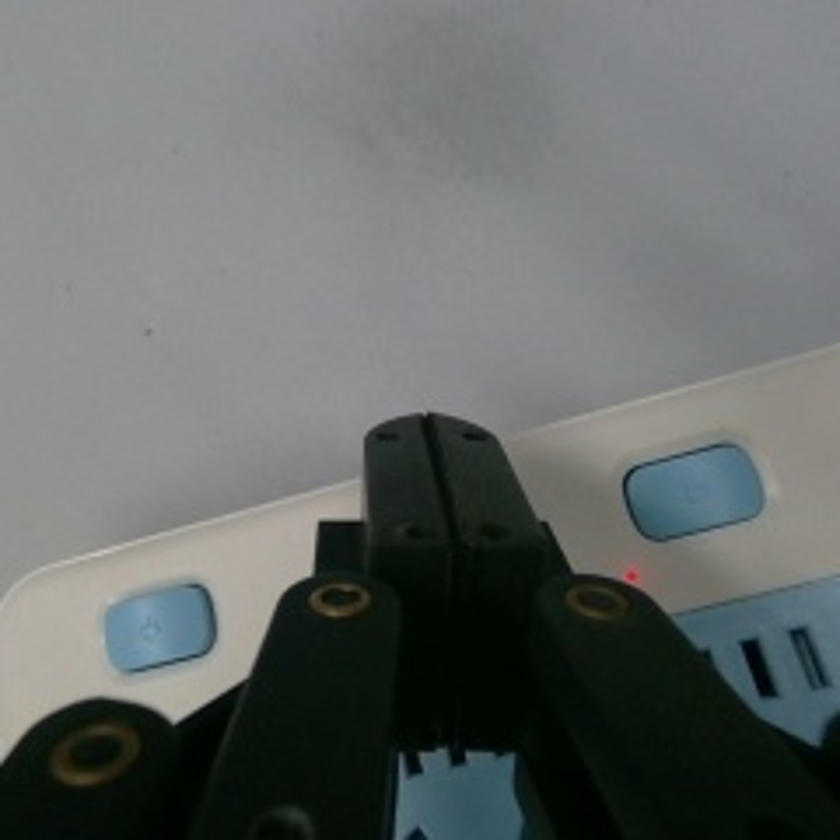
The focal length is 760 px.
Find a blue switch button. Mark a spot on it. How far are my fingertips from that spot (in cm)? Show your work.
Where the fingertips would meet: pixel (405, 464), depth ≈ 11.2 cm
Blue switch button: pixel (694, 491), depth ≈ 10.9 cm
Forward = object depth − fingertip depth = 10.9 − 11.2 = -0.3 cm
Right of the fingertips ≈ 4.1 cm
Down from the fingertips ≈ 0.4 cm
Straight-line distance = √(forward² + right² + down²) = √((-0.3)² + 4.1² + 0.4²) = 4.1 cm
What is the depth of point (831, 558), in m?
0.10
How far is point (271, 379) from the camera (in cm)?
16.1
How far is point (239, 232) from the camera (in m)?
0.17
